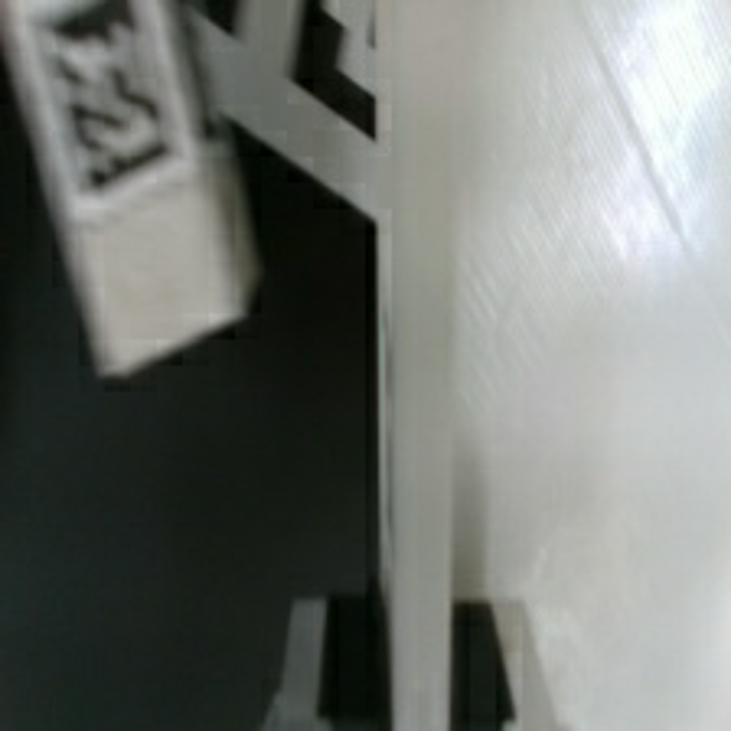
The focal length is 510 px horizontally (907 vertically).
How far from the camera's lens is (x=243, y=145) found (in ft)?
0.469

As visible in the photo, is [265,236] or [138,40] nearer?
[138,40]

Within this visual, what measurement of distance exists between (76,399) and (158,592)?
0.135 feet

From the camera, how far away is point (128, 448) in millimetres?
154

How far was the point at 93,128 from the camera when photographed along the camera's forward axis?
0.110 meters

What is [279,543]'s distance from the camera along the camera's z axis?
6.41 inches

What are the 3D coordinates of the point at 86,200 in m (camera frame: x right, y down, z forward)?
(-0.062, -0.019, 0.112)

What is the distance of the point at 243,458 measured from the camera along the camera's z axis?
157mm

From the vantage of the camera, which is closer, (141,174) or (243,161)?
(141,174)

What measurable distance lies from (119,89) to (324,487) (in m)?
0.084

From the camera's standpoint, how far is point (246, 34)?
137 mm

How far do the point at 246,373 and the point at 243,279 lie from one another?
1.47 inches

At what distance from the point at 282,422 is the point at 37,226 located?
0.240ft

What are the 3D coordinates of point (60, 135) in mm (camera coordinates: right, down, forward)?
(-66, -27, 109)

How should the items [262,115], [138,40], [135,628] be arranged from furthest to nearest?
[135,628], [262,115], [138,40]

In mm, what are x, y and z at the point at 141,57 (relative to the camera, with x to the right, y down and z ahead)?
(-48, -36, 108)

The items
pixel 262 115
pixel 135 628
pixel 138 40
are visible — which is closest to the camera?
pixel 138 40

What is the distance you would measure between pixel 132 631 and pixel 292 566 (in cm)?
5.2

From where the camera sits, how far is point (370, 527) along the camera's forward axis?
0.164 metres

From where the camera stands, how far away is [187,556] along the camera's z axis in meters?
0.161

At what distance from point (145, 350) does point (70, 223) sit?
0.021m

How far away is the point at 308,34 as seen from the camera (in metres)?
0.138
